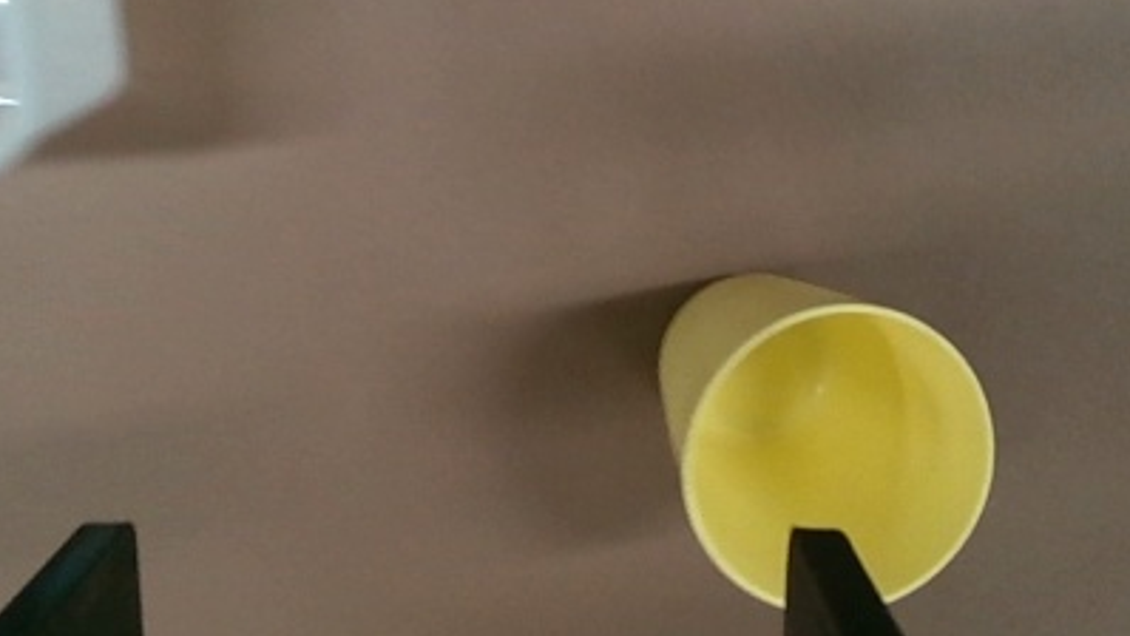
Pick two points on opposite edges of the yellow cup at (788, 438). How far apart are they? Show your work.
Real size ≈ 7.9 cm
Edges: (673, 442), (991, 433)
Size in the image = √((991 - 673)² + (442 - 433)²) = 318 px
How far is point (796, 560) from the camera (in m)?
0.14
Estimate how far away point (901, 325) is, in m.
0.27
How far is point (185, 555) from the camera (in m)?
0.34
